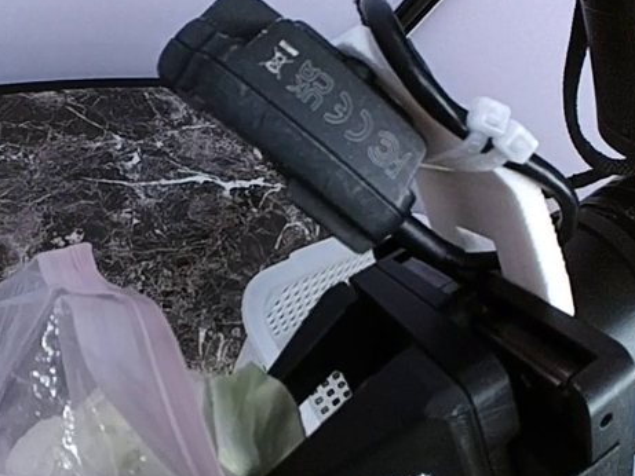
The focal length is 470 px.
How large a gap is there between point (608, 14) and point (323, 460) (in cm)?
12.2

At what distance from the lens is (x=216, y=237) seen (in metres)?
0.423

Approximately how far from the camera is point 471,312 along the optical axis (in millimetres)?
101

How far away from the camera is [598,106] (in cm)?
11.6

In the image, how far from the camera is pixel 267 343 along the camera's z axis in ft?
0.862

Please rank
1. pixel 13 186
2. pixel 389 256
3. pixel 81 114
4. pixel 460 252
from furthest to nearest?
pixel 81 114, pixel 13 186, pixel 389 256, pixel 460 252

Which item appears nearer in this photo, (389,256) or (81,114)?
(389,256)

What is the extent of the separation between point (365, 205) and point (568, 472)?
6.2 cm

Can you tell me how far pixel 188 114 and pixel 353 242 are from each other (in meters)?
0.449

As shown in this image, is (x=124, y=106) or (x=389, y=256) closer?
(x=389, y=256)

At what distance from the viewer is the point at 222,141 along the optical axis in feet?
1.642

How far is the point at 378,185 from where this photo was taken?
0.267 ft

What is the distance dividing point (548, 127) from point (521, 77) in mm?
78

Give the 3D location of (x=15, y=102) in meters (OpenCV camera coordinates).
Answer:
(-0.274, -0.132, 0.362)

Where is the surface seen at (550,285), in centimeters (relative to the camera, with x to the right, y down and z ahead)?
(5.0, 0.9, 9.2)

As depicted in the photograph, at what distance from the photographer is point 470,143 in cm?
8.0

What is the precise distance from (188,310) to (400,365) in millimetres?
298

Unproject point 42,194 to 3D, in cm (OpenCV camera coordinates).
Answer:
(-22.0, -3.9, 33.5)

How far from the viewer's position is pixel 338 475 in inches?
3.40

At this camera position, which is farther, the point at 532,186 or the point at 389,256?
the point at 389,256

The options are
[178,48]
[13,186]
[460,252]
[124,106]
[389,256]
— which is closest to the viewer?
[178,48]

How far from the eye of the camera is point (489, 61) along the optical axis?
0.613 m

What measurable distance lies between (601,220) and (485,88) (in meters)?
0.572
